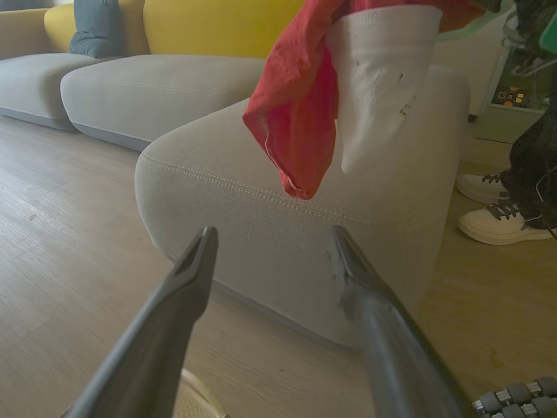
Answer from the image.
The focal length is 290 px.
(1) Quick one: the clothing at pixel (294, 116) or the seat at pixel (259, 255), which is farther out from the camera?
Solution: the seat
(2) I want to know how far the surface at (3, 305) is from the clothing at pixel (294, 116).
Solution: 870 millimeters
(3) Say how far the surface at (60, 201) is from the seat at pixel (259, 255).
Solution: 940 millimeters
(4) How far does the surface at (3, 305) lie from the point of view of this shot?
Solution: 663 millimeters
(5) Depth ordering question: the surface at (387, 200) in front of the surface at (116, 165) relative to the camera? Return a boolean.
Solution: true
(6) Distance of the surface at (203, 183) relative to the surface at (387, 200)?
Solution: 287 millimeters
